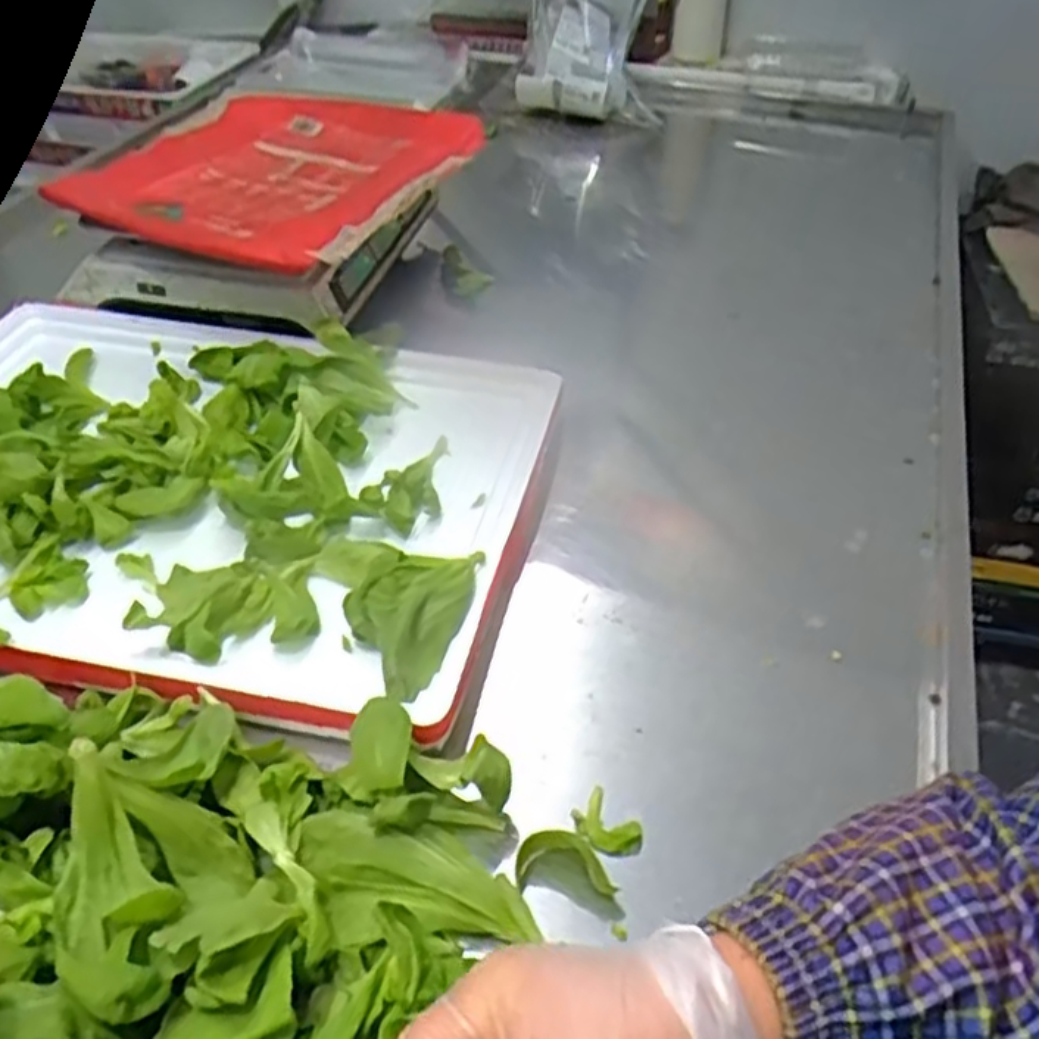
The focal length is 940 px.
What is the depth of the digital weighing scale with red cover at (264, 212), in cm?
93.4
